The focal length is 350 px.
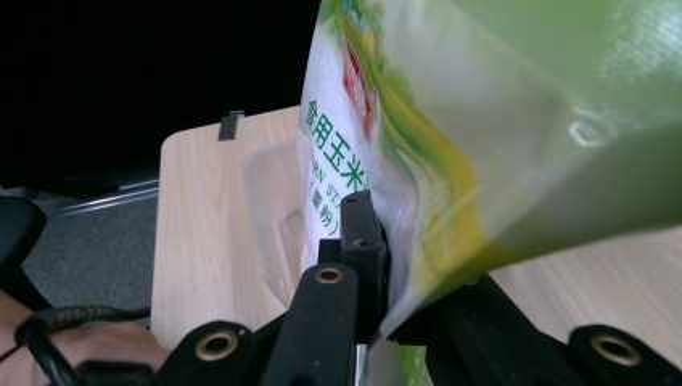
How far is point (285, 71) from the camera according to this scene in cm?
96.7

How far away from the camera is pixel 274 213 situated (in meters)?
0.36

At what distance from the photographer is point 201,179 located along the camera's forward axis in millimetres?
413

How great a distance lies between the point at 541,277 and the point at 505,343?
12.52 inches

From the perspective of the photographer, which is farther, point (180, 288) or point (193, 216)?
point (193, 216)

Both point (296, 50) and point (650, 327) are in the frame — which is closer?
point (650, 327)

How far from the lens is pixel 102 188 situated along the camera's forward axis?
1225mm

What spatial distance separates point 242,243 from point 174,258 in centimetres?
6.8

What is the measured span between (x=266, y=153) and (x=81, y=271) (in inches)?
42.18

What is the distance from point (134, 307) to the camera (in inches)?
38.53

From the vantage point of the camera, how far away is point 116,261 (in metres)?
1.07

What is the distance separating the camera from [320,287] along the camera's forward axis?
0.07 metres

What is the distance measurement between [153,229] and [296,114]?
886 mm

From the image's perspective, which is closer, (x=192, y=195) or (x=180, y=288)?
(x=180, y=288)

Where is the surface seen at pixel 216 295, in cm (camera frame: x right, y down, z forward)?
(-11.6, 9.6, 32.7)

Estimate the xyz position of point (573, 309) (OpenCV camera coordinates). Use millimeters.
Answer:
(204, 102, 304)

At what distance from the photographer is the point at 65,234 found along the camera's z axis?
3.723ft
